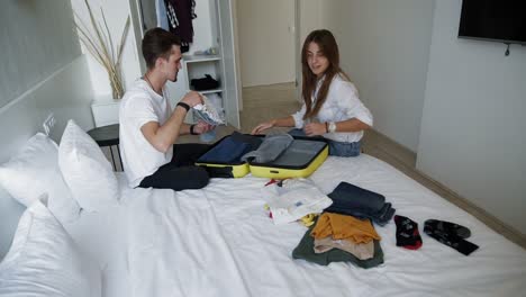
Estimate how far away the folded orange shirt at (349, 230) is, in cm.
130.9
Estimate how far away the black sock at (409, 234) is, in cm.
131.0
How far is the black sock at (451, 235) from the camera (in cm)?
128.4
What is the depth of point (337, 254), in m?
1.214
